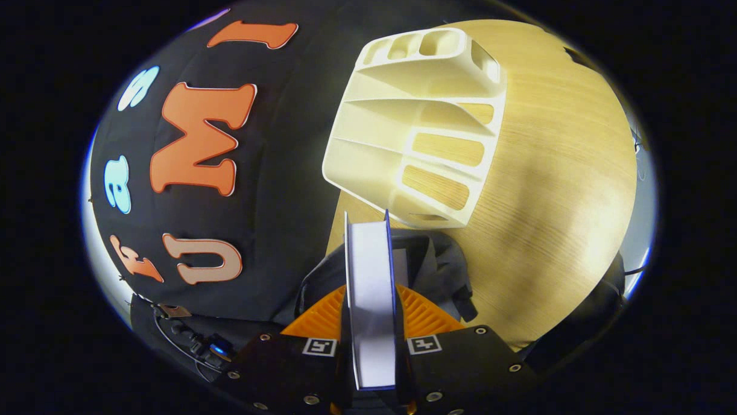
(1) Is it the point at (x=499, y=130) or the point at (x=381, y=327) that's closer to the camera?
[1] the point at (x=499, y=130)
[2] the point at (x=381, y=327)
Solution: [2]
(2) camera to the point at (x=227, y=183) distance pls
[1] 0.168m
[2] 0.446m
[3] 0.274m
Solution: [2]
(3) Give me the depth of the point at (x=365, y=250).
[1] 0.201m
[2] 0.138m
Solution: [2]
